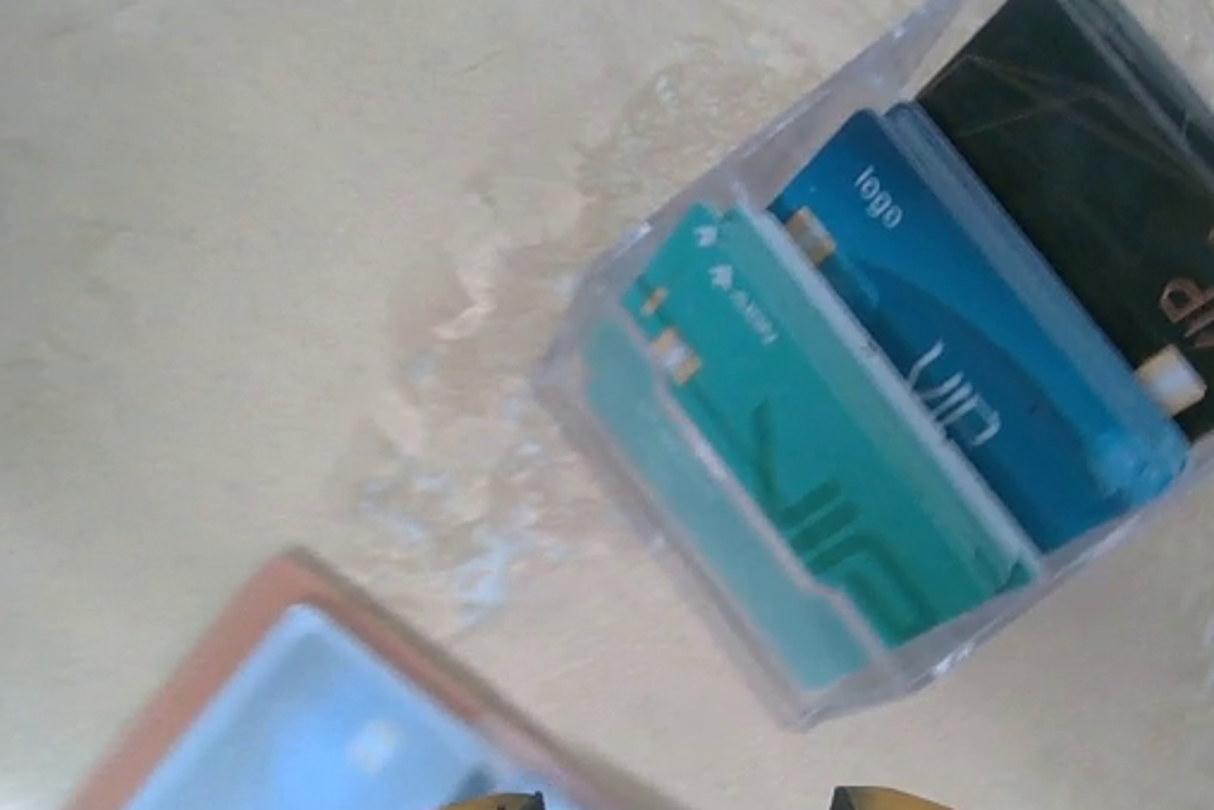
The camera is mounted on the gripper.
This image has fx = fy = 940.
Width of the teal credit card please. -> 9 cm
